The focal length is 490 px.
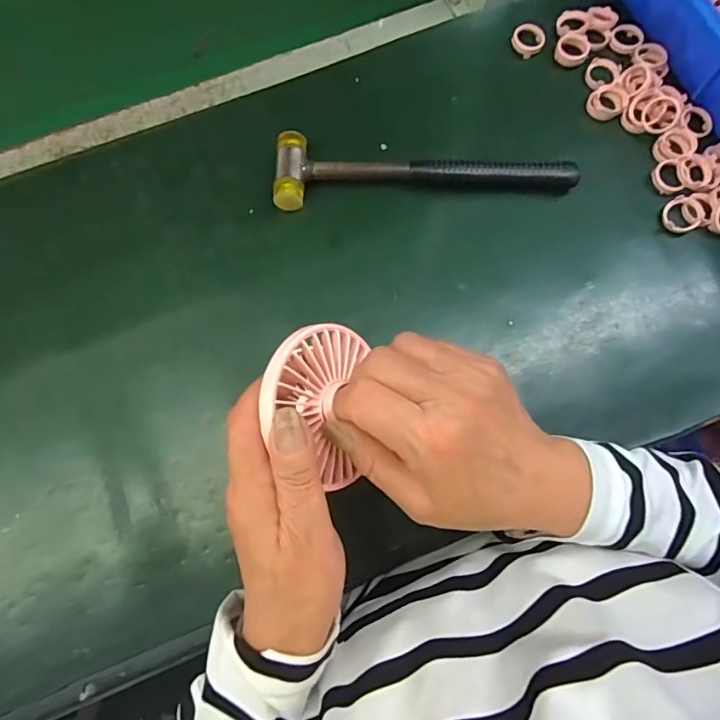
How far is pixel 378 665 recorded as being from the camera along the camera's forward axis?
9.80 inches

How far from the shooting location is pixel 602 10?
1.414ft

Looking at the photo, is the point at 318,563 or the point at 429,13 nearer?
the point at 318,563

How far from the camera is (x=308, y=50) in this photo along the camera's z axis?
448mm

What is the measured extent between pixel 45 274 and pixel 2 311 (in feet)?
0.14

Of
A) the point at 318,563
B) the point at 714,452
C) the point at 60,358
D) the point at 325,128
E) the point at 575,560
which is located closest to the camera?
the point at 318,563

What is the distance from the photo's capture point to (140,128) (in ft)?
1.42

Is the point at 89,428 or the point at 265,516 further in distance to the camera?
the point at 89,428

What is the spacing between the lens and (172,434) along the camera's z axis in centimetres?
36.0

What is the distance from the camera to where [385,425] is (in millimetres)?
222

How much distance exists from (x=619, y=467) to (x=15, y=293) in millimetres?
442

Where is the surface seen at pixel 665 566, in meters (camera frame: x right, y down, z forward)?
(0.156, 0.105, 0.250)

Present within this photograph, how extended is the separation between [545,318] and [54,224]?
1.315ft

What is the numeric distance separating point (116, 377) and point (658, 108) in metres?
0.48

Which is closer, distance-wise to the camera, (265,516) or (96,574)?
(265,516)

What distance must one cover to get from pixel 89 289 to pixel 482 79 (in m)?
0.37

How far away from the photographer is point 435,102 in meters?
0.42

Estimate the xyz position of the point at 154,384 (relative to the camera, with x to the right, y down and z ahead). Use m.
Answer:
(-0.155, 0.018, 0.371)

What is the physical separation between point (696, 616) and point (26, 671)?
0.40 meters

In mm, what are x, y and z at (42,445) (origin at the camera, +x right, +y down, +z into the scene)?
(-233, 63, 361)

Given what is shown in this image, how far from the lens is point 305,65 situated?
17.49 inches

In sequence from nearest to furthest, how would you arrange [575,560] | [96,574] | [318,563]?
1. [318,563]
2. [575,560]
3. [96,574]

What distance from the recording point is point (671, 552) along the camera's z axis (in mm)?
268
